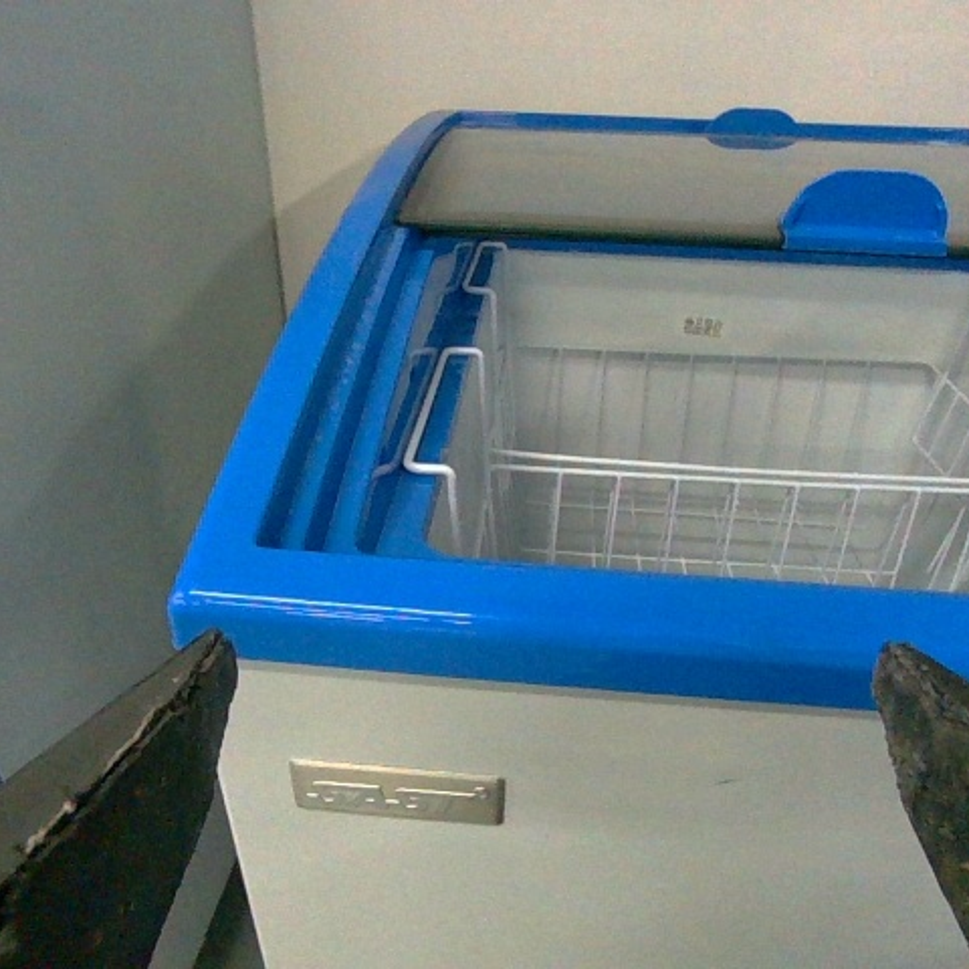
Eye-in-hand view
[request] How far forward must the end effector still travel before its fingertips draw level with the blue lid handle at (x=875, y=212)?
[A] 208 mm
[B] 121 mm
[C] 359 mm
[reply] [C]
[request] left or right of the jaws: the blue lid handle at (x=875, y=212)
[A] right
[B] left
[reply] [A]
